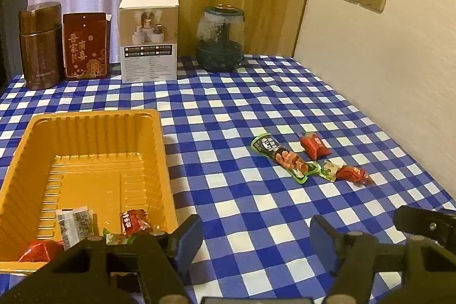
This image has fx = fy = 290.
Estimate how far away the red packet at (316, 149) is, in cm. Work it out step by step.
True span ≈ 4.9 cm
Opposite edges: (308, 135), (322, 158)
Apparent span = √((322 − 308)² + (158 − 135)²) = 27 px
Depth = focal length × true span / apparent span = 290 × 4.9 / 27 = 52.6 cm
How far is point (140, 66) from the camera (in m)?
0.604
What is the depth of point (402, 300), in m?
0.055
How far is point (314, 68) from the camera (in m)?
0.840
